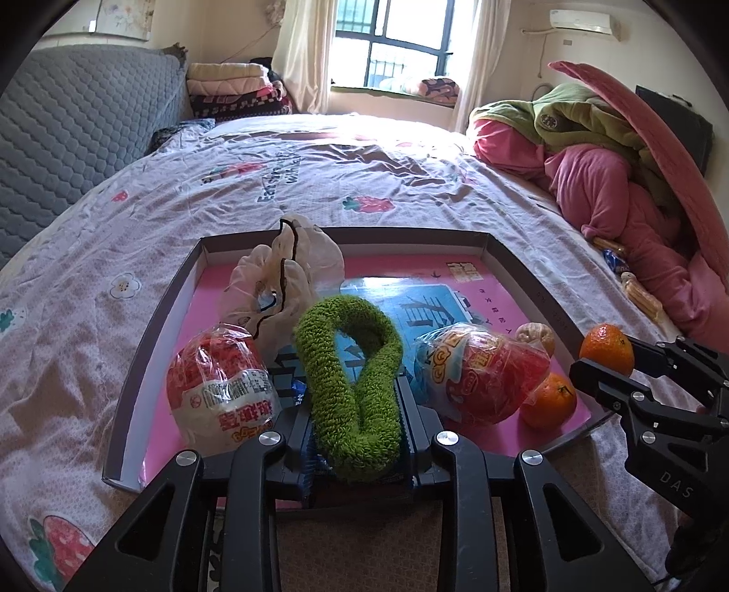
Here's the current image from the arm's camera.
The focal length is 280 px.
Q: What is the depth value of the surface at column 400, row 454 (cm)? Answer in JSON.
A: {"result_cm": 8.3}
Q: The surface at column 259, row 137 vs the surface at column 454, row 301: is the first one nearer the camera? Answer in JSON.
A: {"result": false}
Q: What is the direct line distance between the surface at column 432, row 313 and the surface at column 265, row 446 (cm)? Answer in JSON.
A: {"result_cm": 17.0}
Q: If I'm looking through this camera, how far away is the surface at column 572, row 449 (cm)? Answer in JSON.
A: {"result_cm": 13.2}
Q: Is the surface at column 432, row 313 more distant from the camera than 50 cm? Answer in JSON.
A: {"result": false}
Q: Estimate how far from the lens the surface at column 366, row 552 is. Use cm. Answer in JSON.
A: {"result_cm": 9.4}
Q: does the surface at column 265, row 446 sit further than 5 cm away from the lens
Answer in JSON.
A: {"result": true}
